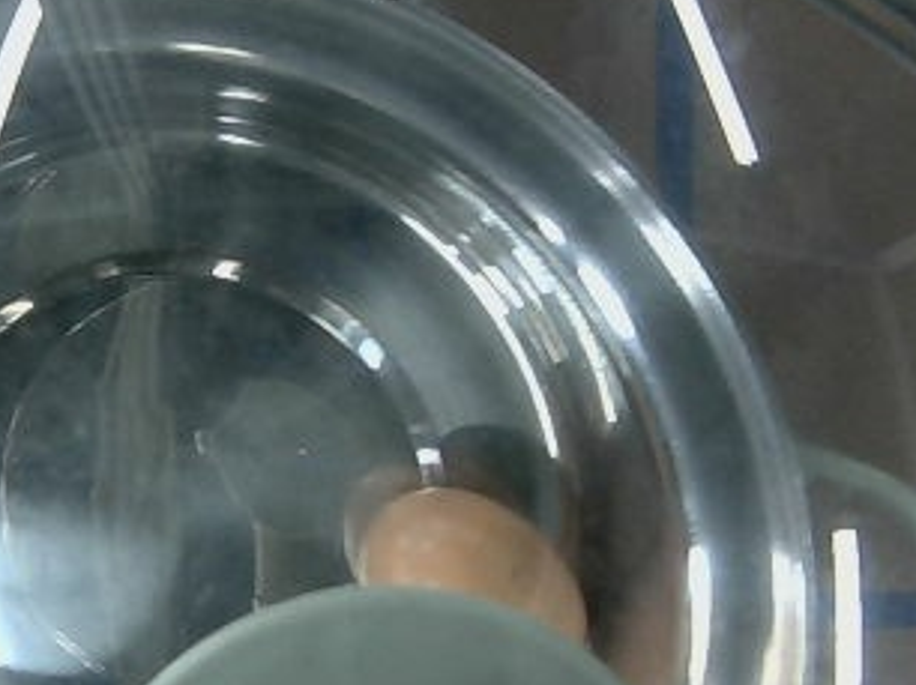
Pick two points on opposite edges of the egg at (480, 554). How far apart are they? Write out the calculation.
Real size: about 4.2 cm
Endpoints: (366, 524), (577, 581)
Apparent size = sqrt((577 - 366)^2 + (581 - 524)^2) = 219 px
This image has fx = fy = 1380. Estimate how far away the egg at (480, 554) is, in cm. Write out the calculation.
Depth = focal length * real size / apparent size = 1380 * 4.2 / 219 = 26.5 cm
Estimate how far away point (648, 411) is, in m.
0.232
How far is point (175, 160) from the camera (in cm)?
22.0
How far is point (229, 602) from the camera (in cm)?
27.2
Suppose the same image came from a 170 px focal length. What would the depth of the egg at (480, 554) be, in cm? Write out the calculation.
Depth = focal length * real size / apparent size = 170 * 4.2 / 219 = 3.3 cm
